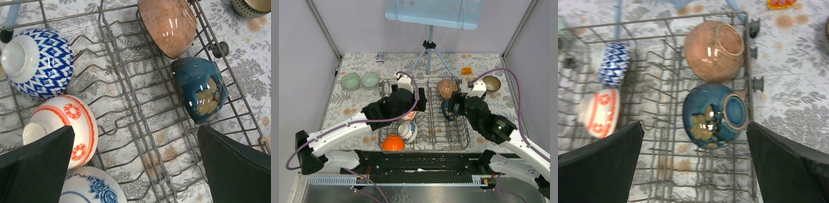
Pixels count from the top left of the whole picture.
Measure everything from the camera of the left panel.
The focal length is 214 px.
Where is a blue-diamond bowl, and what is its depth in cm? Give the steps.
Position in the image: (38, 62)
Endpoints: (34, 97), (39, 29)
Size in the image = sqrt((39 - 34)^2 + (97 - 29)^2) = 68 px
Actual size: about 9.9 cm
Depth = focal length * actual size / size in the image = 214 * 9.9 / 68 = 31.2 cm
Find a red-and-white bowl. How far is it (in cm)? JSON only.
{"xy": [81, 128], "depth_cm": 28.6}
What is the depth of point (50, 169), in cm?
10.8
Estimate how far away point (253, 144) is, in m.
0.45
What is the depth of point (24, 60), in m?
0.28
